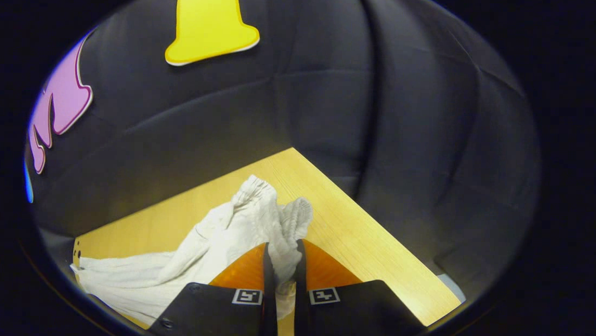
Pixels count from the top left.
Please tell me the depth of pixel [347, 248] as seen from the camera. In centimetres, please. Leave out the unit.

22.9

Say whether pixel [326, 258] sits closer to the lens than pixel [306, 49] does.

Yes

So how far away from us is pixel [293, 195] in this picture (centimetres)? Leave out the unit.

34.9

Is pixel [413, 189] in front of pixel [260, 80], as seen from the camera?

No

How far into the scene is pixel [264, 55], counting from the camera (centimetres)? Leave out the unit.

23.9

